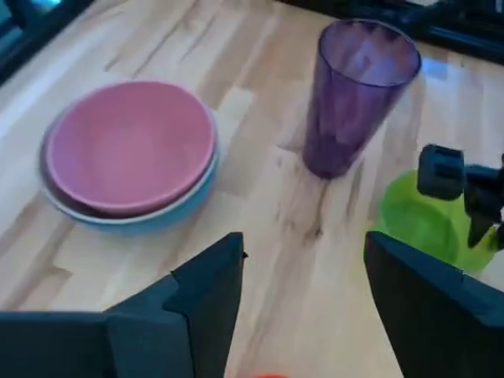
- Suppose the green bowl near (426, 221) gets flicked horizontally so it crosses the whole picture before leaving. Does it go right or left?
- left
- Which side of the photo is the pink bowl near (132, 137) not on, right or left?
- right
